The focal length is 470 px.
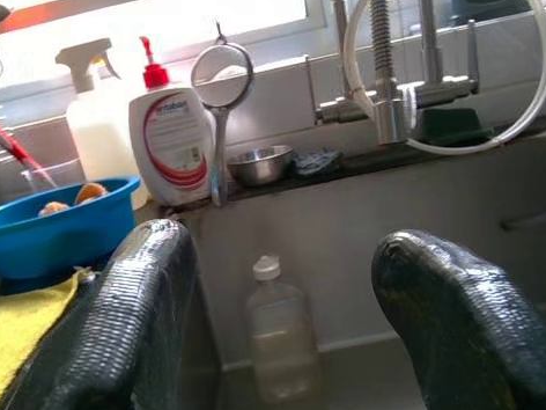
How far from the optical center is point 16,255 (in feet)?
1.211

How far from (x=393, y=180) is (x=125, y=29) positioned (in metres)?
0.389

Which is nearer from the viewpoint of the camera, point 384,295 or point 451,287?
point 451,287

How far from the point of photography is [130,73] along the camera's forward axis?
54.2 centimetres

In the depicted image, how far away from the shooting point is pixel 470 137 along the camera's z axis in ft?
1.740

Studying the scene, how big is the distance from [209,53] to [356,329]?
0.391 metres

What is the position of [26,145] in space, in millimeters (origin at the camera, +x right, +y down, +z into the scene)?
(-307, -74, 566)

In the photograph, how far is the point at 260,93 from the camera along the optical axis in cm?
56.8

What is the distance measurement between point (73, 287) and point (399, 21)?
0.452 m

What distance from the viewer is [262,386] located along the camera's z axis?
0.527 meters

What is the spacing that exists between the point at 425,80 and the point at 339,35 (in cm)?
11.1

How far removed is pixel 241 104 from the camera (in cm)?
57.0

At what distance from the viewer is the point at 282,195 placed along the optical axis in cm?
55.0

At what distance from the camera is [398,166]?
1.744 feet

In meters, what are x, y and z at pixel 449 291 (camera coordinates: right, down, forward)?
(0.028, 0.013, 0.073)

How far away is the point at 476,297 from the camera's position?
2.67 inches

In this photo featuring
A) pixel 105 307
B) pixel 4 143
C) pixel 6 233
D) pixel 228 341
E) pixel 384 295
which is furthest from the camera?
pixel 228 341

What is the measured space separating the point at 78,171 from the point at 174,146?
133 mm

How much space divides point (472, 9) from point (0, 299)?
616mm

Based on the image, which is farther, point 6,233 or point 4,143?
point 4,143

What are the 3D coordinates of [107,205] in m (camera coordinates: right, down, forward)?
(-0.142, 0.000, 0.393)

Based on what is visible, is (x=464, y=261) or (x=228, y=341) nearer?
(x=464, y=261)

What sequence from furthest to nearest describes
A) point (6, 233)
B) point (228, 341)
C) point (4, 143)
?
point (228, 341), point (4, 143), point (6, 233)
